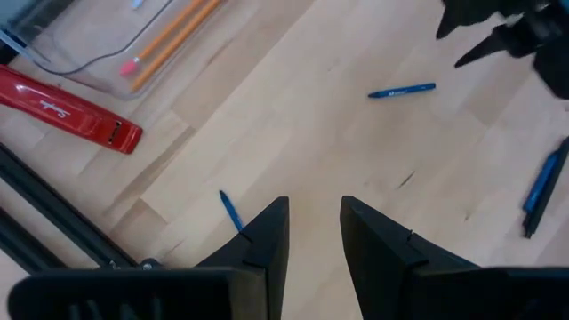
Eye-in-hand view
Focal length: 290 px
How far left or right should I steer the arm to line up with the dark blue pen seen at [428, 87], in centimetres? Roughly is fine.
The off-center distance of the dark blue pen seen at [428, 87] from the gripper centerline is 17 cm to the right.
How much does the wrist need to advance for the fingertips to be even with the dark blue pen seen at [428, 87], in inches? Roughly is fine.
In the gripper's forward direction, the gap from the tips to the dark blue pen seen at [428, 87] measures 11 in.
